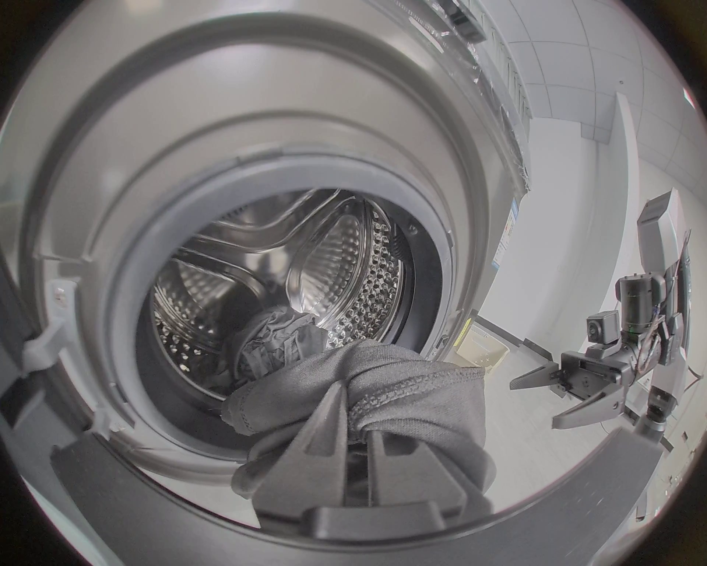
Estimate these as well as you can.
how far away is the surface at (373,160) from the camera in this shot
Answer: 9.6 cm
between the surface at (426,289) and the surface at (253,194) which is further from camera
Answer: the surface at (426,289)
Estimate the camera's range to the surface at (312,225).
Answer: 39.0 cm
